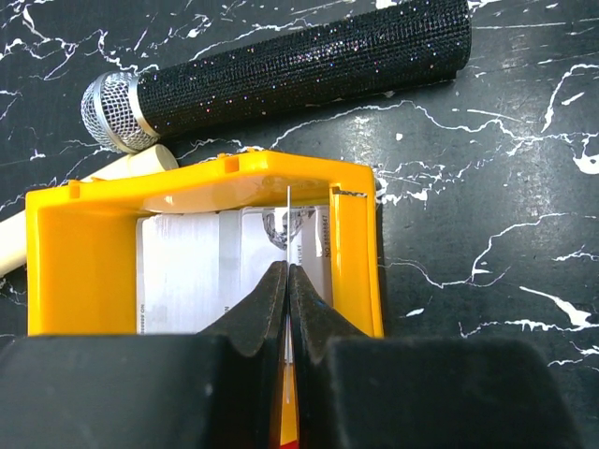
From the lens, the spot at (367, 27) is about 19 cm away.
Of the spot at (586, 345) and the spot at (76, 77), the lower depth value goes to the spot at (586, 345).
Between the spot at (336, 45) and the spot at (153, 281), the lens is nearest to the spot at (336, 45).
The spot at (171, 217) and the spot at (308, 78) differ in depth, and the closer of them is the spot at (308, 78).
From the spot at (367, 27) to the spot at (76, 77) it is 23 cm.
